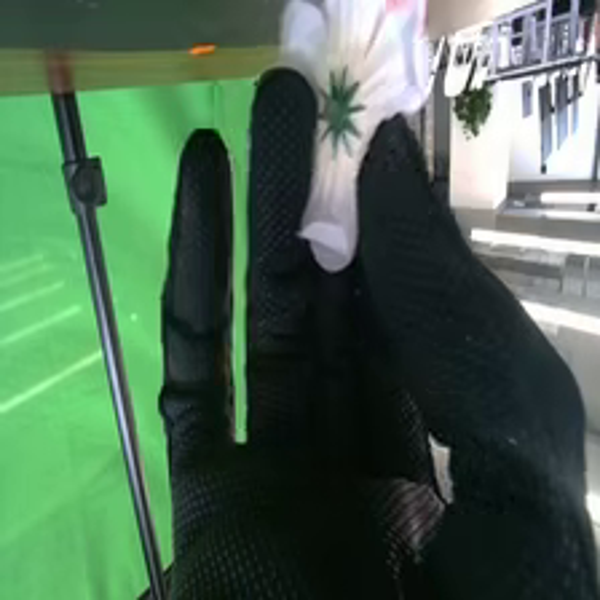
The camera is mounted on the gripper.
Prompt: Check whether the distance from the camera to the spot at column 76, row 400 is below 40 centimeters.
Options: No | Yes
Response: No

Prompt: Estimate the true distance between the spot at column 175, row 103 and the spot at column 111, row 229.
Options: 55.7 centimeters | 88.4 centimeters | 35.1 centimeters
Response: 35.1 centimeters

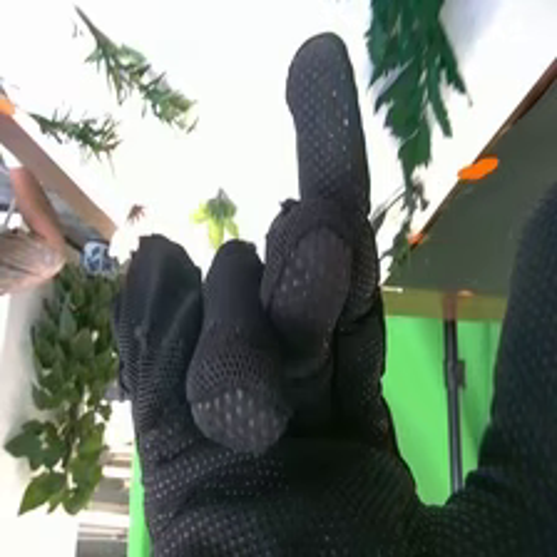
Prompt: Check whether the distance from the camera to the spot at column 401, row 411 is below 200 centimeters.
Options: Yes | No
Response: Yes

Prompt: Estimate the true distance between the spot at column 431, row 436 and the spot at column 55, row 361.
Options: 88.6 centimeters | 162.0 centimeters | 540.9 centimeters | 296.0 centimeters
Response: 296.0 centimeters

